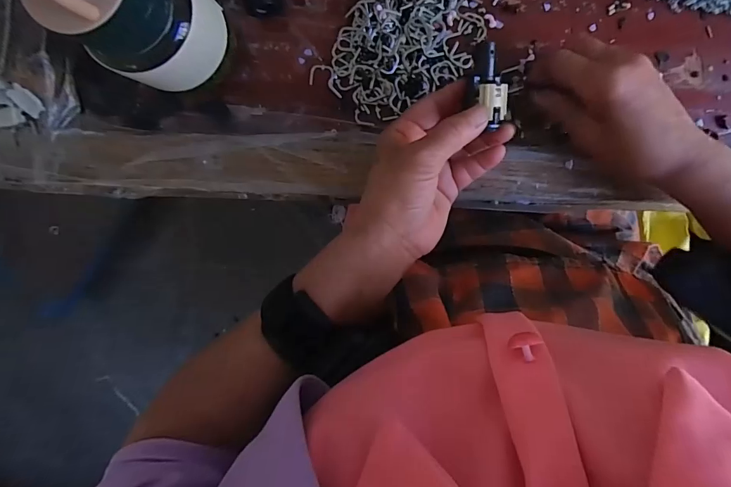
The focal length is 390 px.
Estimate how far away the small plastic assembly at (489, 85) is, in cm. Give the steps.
Edges: (484, 41), (494, 129)
Actual size ≈ 5.4 cm
Size in the image = sqrt((494 - 484)^2 + (129 - 41)^2) = 89 px
Depth = focal length * actual size / size in the image = 390 * 5.4 / 89 = 23.7 cm
